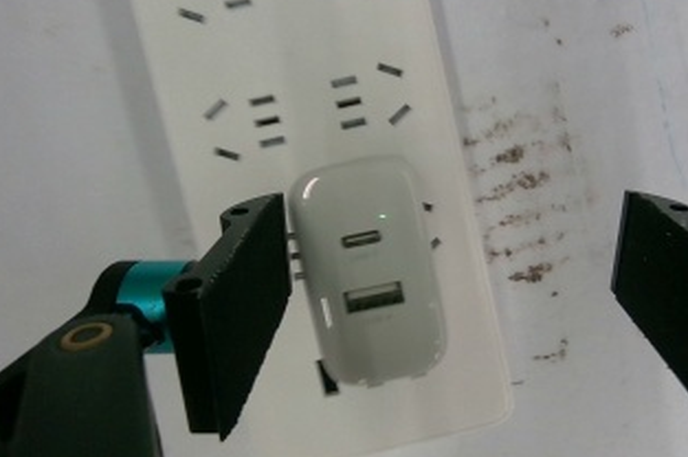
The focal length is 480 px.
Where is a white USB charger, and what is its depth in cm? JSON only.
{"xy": [370, 271], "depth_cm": 14.0}
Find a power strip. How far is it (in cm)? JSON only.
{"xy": [269, 64], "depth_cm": 14.2}
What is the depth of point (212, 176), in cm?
14.5
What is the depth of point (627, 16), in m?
0.171
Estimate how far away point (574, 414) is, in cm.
18.5
